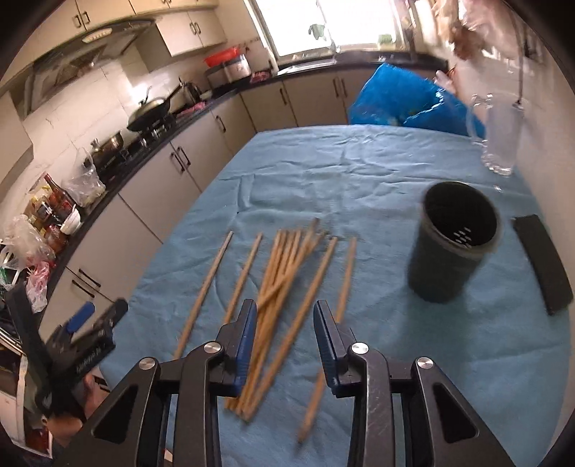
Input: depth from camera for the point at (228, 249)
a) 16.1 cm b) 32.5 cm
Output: b
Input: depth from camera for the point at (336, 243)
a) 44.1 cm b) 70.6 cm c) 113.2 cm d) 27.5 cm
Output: d
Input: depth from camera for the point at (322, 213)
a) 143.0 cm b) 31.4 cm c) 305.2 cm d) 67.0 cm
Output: b
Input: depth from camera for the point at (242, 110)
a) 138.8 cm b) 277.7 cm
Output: a
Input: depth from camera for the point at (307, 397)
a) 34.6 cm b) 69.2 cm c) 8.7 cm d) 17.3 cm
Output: d
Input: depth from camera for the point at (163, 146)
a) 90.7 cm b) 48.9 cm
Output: a
